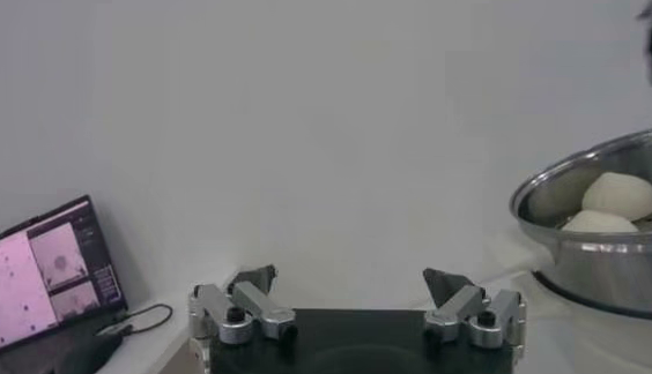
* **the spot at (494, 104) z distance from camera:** 67.2cm
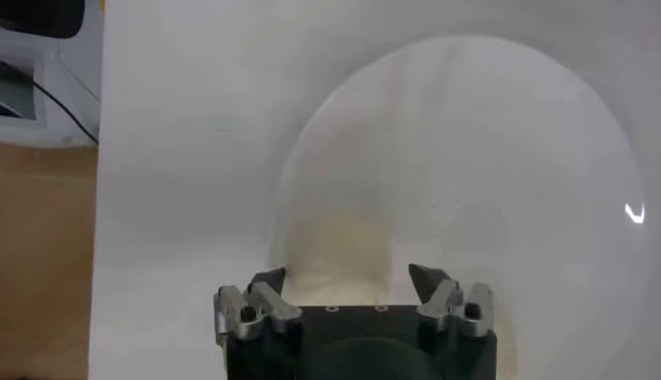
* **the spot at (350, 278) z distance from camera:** 26.6cm
